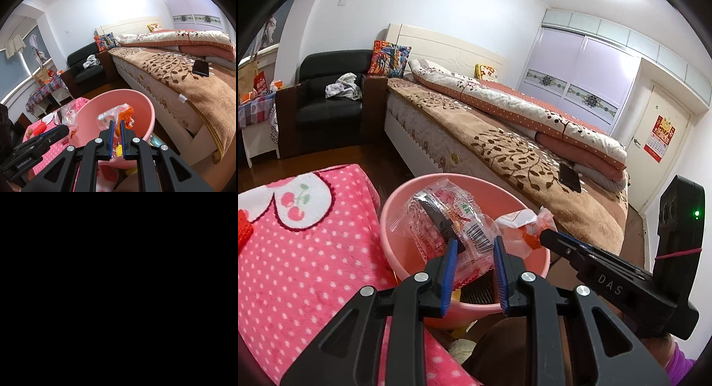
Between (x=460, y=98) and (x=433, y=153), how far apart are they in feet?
1.327

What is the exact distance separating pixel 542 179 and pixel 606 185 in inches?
11.69

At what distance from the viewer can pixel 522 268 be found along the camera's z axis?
0.086m

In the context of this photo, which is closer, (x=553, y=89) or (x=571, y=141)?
(x=571, y=141)

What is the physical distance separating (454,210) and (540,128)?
2.022 ft

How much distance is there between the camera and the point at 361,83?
101.5 centimetres

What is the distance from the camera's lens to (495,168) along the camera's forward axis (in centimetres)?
49.9

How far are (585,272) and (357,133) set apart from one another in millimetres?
1488

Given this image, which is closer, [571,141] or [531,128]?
[571,141]

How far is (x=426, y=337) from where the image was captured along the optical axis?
129 mm

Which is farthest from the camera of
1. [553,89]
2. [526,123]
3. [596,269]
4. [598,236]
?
[553,89]

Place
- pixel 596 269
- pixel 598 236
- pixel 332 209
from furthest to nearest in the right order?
pixel 598 236
pixel 332 209
pixel 596 269

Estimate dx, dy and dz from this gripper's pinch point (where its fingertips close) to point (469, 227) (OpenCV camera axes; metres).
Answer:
(-0.004, -0.010, 0.008)

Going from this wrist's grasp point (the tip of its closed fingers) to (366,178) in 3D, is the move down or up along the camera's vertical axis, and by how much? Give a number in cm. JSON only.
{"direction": "up", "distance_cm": 6.7}

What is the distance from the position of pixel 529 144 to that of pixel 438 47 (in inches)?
71.35

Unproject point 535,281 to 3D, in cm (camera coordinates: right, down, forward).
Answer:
(2.7, 3.8, 7.1)

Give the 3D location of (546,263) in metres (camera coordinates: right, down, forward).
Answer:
(0.089, 0.084, 0.204)

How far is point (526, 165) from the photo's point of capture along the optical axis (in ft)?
1.585

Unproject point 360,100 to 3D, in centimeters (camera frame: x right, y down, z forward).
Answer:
(-84.7, -68.9, 100.4)

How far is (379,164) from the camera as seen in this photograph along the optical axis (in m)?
1.104

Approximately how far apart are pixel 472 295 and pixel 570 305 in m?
0.294

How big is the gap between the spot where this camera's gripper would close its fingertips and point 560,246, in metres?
0.082

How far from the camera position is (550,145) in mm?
636

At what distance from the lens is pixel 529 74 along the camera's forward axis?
2549 millimetres

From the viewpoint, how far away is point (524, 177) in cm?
45.3

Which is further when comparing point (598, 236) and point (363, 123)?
point (363, 123)

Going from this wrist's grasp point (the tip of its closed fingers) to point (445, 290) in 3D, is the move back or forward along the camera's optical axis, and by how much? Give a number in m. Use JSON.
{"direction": "back", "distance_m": 0.059}
